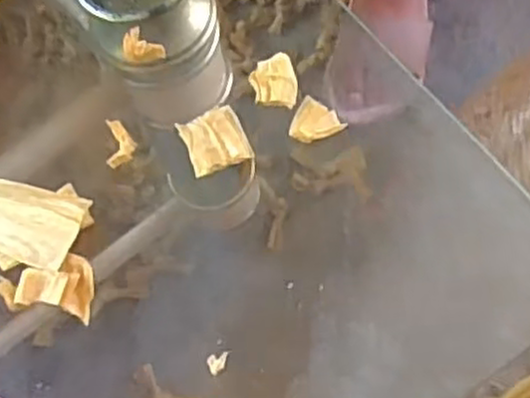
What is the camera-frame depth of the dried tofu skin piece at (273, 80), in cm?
37.3
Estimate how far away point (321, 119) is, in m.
0.36
